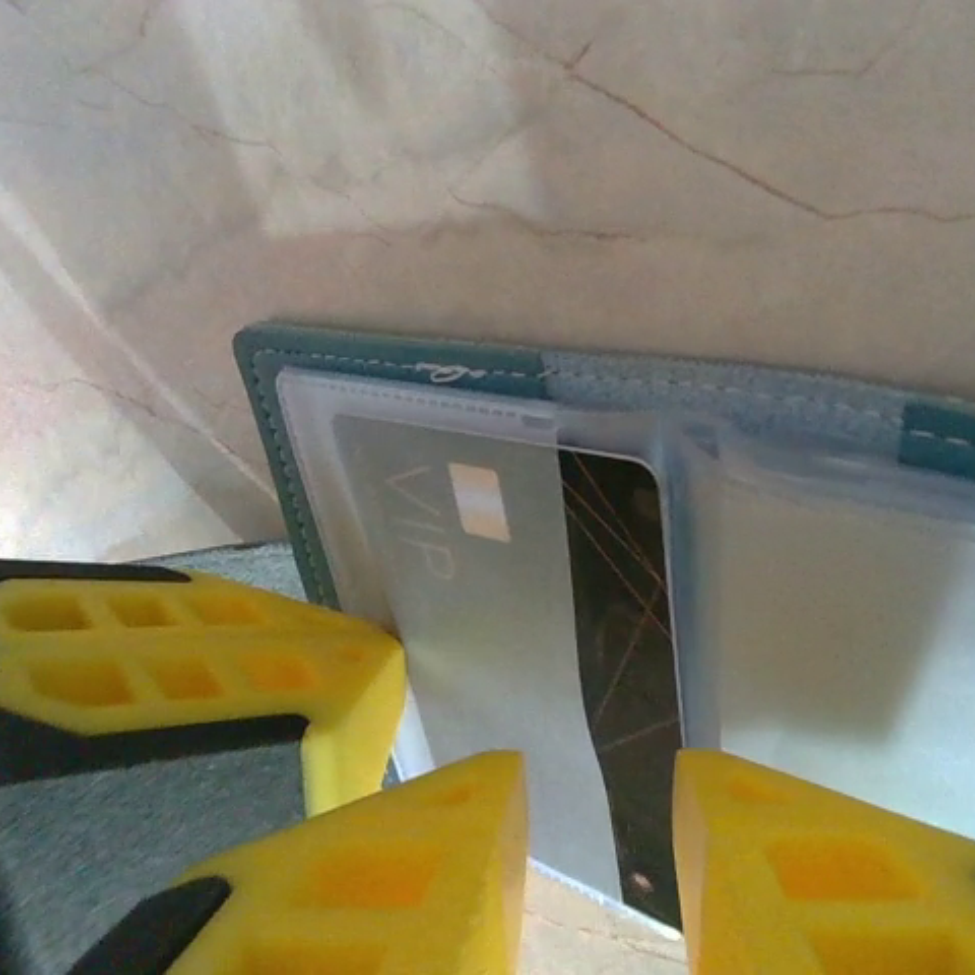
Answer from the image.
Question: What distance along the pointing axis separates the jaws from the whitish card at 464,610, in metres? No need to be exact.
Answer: 0.03 m

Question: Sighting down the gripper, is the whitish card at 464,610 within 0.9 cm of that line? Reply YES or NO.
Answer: NO

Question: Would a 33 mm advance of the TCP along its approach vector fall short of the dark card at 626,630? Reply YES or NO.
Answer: NO

